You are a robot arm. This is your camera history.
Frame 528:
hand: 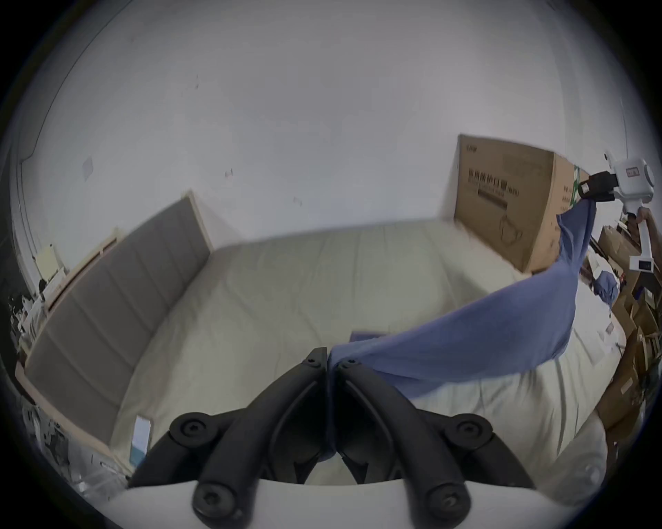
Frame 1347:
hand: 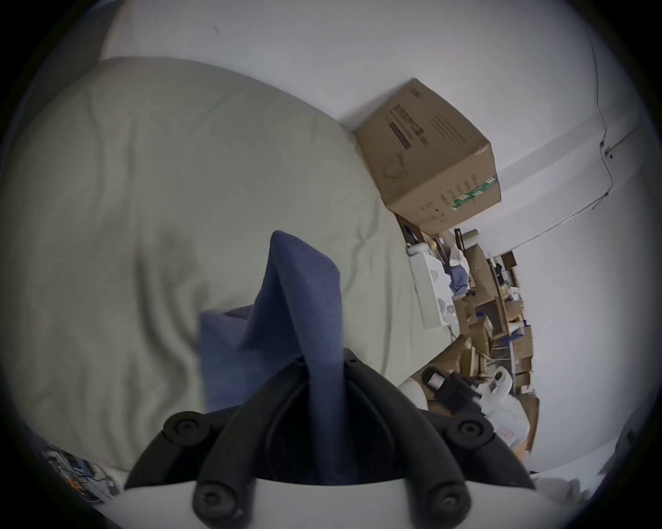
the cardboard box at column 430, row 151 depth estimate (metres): 0.618
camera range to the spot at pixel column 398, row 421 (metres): 0.047
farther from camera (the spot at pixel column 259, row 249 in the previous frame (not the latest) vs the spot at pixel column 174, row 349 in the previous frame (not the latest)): spot at pixel column 259, row 249 in the previous frame (not the latest)
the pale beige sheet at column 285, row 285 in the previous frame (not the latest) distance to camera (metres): 0.685
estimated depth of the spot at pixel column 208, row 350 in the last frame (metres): 0.196
